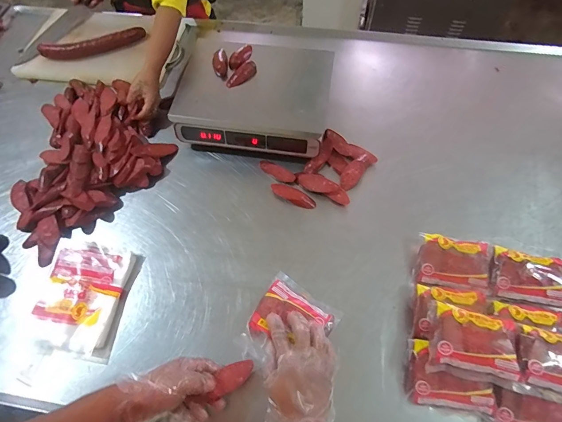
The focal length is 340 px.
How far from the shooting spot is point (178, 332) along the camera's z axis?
645mm

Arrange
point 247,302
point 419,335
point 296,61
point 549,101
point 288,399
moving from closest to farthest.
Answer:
point 288,399 → point 419,335 → point 247,302 → point 296,61 → point 549,101

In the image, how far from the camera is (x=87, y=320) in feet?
2.067

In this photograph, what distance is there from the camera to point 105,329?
63.5 cm

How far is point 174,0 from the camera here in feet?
2.904

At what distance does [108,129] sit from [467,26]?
1.672 metres

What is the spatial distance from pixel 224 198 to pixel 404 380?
1.677 feet

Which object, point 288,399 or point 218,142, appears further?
point 218,142

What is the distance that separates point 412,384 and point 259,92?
26.32 inches

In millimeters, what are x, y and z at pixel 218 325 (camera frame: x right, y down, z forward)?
(-121, 221, 653)

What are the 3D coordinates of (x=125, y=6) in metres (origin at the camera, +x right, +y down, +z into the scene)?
(-0.491, -0.645, 1.065)

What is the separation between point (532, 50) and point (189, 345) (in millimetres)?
1223

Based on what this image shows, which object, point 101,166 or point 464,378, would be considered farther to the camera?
point 101,166

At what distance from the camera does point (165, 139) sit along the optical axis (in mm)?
865

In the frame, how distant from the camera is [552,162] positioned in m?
0.787

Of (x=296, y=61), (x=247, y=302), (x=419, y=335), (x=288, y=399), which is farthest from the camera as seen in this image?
(x=296, y=61)

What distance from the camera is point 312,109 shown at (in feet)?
2.503

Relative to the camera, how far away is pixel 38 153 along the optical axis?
862 millimetres

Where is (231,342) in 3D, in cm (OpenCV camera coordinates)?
(-9.3, 24.9, 63.8)

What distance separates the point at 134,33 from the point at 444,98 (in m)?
0.895

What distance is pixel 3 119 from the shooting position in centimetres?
92.6

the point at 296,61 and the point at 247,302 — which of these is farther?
the point at 296,61

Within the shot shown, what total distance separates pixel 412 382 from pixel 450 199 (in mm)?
397
